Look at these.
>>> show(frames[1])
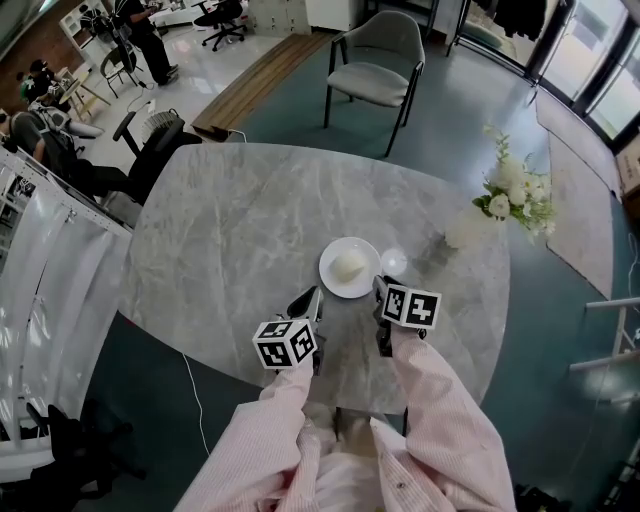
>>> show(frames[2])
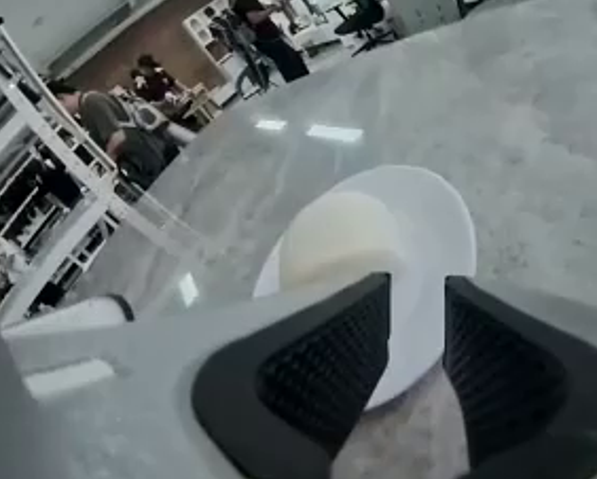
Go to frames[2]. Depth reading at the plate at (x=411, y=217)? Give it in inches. 7.3
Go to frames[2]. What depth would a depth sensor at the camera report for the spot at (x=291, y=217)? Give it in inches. 11.3
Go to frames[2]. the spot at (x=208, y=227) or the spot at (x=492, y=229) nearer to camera spot at (x=492, y=229)
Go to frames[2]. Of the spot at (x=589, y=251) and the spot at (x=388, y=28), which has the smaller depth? spot at (x=589, y=251)
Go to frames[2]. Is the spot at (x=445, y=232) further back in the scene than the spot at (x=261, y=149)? no
